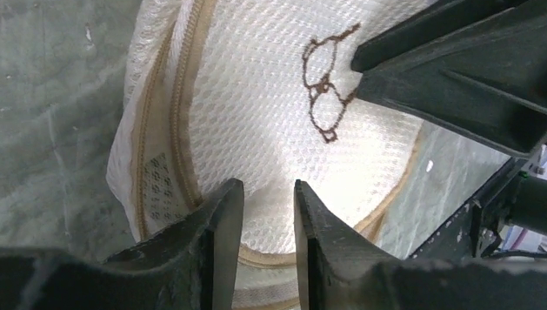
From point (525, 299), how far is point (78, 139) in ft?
0.400

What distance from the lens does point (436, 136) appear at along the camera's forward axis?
0.288m

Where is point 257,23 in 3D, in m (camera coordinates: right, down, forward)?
(-0.006, -0.048, 0.137)

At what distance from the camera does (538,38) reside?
0.459 ft

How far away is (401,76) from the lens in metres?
0.159

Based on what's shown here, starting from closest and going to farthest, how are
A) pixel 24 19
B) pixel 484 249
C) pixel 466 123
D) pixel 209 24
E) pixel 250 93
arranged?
pixel 24 19 → pixel 209 24 → pixel 250 93 → pixel 466 123 → pixel 484 249

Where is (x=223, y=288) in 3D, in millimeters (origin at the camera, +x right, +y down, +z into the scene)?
(-14, 37, 106)

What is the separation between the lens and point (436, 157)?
0.300 metres

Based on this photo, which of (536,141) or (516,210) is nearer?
(536,141)

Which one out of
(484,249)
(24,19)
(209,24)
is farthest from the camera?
(484,249)

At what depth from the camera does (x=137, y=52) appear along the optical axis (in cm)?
11.9

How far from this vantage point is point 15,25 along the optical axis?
3.97 inches

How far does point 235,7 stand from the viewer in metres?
0.129

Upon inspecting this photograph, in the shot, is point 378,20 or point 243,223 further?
point 378,20

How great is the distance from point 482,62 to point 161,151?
130 mm

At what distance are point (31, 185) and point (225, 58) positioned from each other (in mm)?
73

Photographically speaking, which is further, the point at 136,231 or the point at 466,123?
the point at 466,123

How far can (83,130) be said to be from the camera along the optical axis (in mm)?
119

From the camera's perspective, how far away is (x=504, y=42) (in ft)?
0.468

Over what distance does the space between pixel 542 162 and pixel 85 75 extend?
594 mm

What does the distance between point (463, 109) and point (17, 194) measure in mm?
172

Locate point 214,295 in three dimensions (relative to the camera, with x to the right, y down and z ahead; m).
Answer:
(-0.014, 0.034, 0.092)

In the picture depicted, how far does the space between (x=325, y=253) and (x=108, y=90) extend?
0.288 feet
